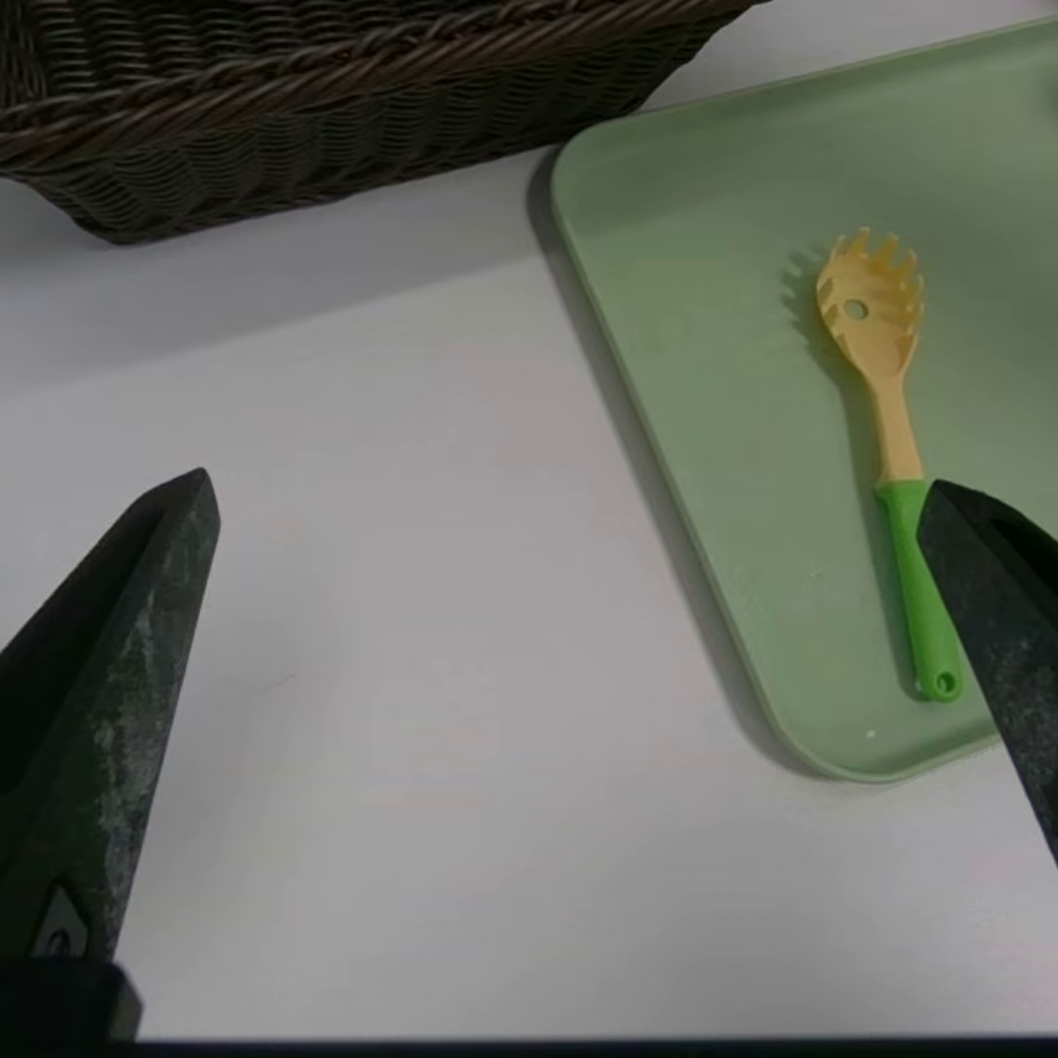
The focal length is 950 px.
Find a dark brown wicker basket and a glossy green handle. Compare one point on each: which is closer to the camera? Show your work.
Dark brown wicker basket: pixel (190, 115), depth ≈ 26.2 cm
Glossy green handle: pixel (901, 494), depth ≈ 32.8 cm
Depths: 26.2 < 32.8
Answer: dark brown wicker basket
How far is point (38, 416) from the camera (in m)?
0.336
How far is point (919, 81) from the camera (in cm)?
40.7
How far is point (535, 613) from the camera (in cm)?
32.3
